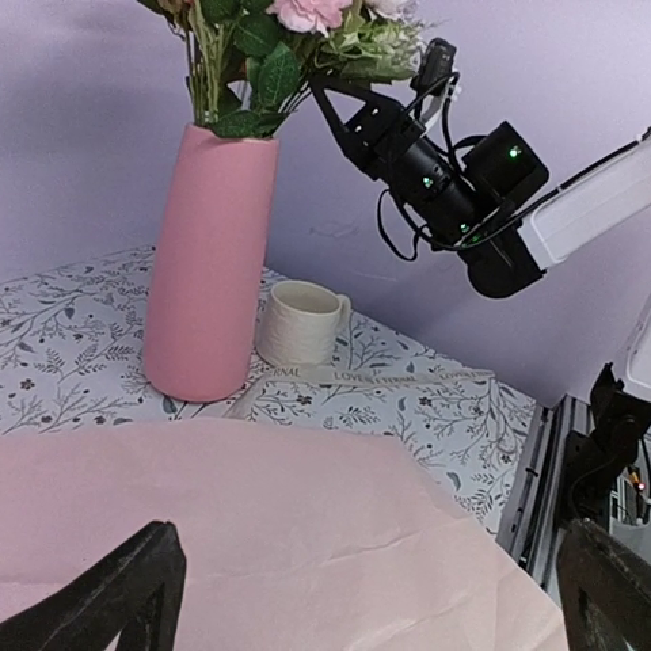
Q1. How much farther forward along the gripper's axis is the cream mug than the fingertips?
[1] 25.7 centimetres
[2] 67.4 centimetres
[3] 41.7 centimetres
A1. [3] 41.7 centimetres

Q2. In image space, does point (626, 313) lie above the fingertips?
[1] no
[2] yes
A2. [2] yes

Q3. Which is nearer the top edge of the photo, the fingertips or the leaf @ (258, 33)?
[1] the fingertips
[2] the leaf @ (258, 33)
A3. [2] the leaf @ (258, 33)

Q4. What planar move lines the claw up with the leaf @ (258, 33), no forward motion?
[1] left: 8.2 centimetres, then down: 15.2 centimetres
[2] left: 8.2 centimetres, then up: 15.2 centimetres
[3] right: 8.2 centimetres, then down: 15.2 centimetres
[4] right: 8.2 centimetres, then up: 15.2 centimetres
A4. [2] left: 8.2 centimetres, then up: 15.2 centimetres

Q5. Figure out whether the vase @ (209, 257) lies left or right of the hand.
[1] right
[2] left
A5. [2] left

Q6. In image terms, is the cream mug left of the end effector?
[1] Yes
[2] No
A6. [1] Yes

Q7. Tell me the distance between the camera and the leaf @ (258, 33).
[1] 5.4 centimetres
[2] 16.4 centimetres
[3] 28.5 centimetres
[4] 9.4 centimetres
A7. [3] 28.5 centimetres

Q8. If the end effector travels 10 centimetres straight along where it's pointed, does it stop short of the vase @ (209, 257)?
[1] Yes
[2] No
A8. [1] Yes

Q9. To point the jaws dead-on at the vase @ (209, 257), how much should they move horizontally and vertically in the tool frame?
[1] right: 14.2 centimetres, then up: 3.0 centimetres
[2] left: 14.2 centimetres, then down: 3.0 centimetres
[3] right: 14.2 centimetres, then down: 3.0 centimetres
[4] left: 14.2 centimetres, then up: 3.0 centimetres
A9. [2] left: 14.2 centimetres, then down: 3.0 centimetres

